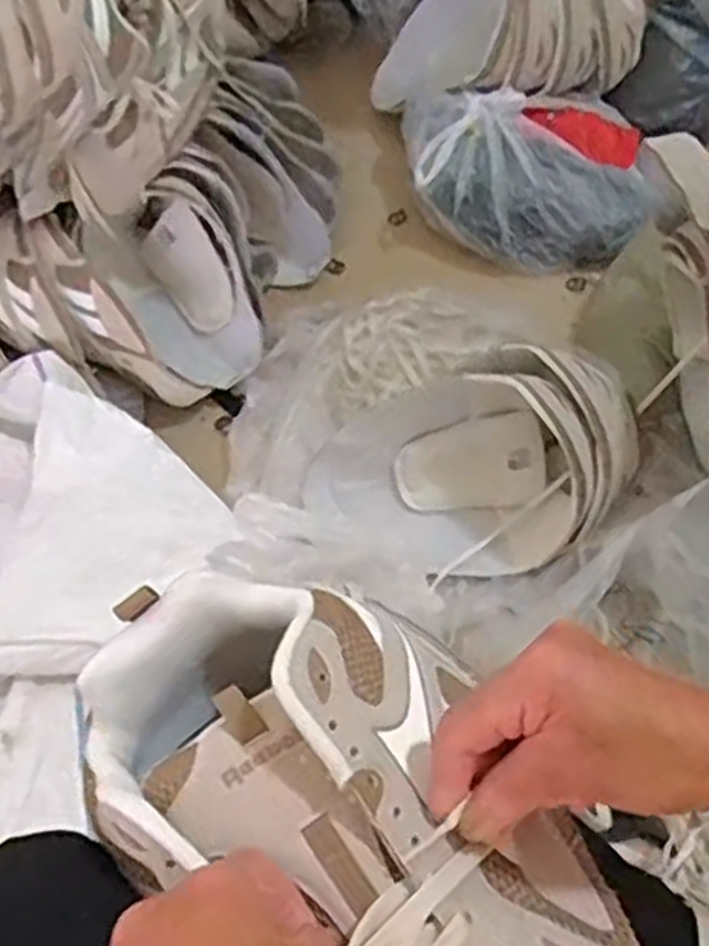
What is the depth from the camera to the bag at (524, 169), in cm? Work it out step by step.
Edges: (413, 187), (675, 189)
Actual span across the view ≈ 28.5 cm
Span in the image = √((675 - 413)² + (189 - 187)²) = 262 px
Focal length ≈ 880 px
Depth = focal length · actual span / span in the image = 880 · 28.5 / 262 = 95.7 cm
